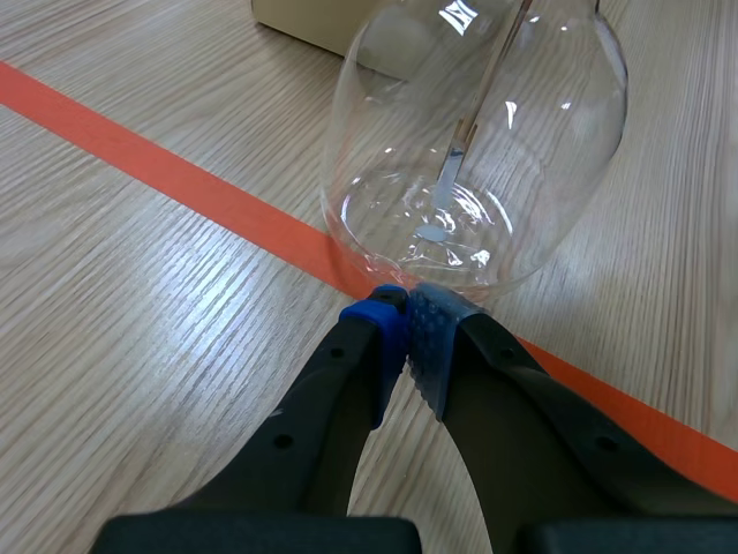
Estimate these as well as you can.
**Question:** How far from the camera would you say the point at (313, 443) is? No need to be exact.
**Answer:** 66 mm

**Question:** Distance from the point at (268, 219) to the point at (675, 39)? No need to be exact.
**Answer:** 338 mm

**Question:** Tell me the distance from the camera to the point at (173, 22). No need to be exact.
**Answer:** 240 mm

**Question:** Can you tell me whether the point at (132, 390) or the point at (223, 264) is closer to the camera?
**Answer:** the point at (132, 390)

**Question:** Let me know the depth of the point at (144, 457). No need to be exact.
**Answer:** 130 mm

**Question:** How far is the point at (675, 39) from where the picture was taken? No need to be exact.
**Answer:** 328 mm

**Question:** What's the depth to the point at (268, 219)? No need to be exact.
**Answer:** 182 mm

